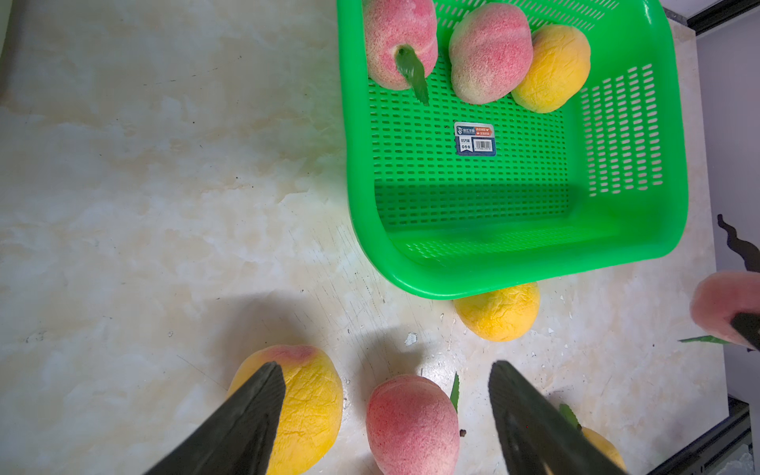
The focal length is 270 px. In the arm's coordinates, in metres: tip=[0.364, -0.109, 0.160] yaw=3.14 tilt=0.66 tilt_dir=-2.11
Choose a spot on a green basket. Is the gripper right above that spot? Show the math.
Green basket: pixel (411, 283)
Where the gripper would land: (320, 306)
Gap right in the picture ~ 0.037 m
Gap up in the picture ~ 0.025 m
Picture right, in the arm's axes = (cos(yaw), sin(yaw)) = (cos(3.14), sin(3.14)) = (-1.000, 0.002)
Picture up, in the arm's axes = (-sin(yaw), cos(yaw)) = (-0.002, -1.000)
Move = gap right * picture right + gap up * picture up = 0.037 * (-1.000, 0.002) + 0.025 * (-0.002, -1.000) = (-0.037, -0.025) m
Goal = tip + move = (0.364, -0.109) + (-0.037, -0.025) = (0.327, -0.134) m
Distance to move = sqrt((-0.037)**2 + (-0.025)**2) = 0.045 m
Lined up (within 0.02 m)? 0.045 >= 0.02, so no
